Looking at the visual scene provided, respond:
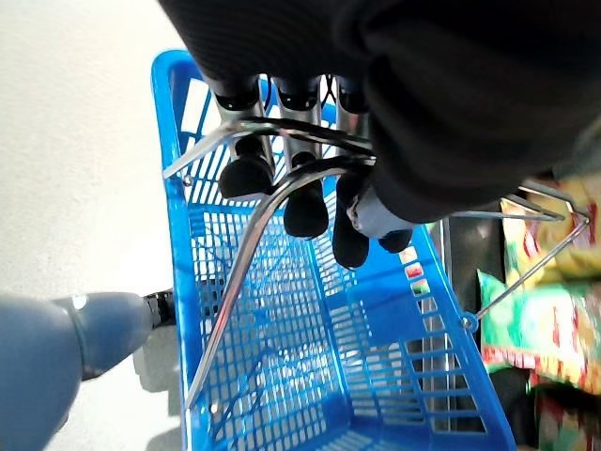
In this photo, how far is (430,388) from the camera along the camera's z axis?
1.155ft

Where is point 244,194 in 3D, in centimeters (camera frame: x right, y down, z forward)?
(-2.6, -2.0, 12.1)

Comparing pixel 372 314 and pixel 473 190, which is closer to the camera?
pixel 473 190

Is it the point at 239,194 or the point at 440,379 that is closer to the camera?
the point at 239,194

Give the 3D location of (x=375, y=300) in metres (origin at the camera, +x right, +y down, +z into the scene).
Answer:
(0.101, 0.086, 0.434)

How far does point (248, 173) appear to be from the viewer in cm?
12.0

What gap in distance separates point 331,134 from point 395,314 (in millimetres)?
342

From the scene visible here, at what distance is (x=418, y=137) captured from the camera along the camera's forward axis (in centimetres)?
5.7

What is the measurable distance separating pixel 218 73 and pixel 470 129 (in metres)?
0.068

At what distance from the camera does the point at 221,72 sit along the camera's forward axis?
0.270 feet

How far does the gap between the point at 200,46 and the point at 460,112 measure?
6.1cm

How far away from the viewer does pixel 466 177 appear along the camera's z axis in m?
0.061

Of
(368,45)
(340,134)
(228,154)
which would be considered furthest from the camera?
(228,154)

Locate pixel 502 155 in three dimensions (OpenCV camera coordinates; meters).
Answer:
(0.037, -0.016, 0.055)

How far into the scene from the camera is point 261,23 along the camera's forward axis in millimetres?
61

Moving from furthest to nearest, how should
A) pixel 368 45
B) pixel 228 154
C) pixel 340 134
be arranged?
pixel 228 154 > pixel 340 134 > pixel 368 45

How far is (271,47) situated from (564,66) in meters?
0.055

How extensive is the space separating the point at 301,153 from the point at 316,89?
1.03 inches

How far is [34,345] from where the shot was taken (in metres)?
0.145

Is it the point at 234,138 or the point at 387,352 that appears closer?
the point at 234,138

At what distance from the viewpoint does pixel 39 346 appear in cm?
14.8

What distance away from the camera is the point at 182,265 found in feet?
0.696
